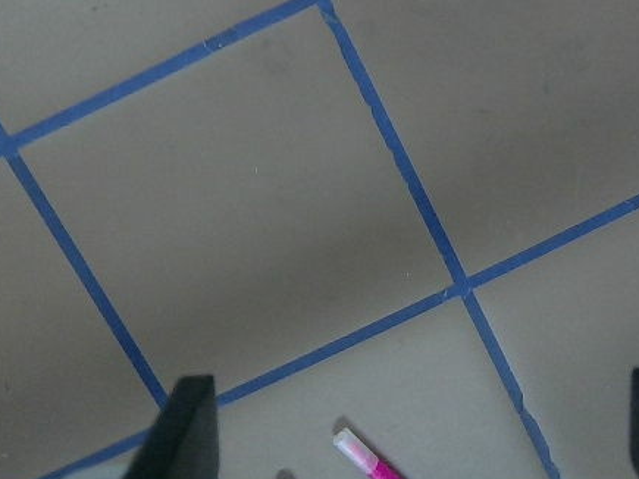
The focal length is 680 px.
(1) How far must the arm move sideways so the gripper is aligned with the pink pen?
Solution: 29 mm left
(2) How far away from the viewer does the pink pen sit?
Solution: 526 mm
